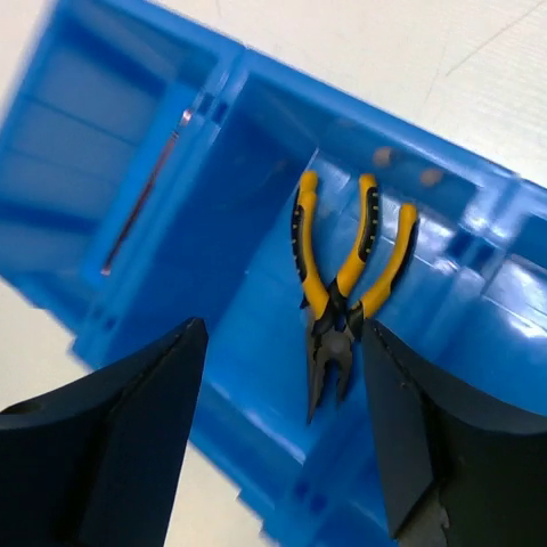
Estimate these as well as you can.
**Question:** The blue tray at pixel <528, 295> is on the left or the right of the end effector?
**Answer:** Right.

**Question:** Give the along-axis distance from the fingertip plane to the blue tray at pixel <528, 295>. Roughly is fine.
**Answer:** Approx. 9 centimetres.

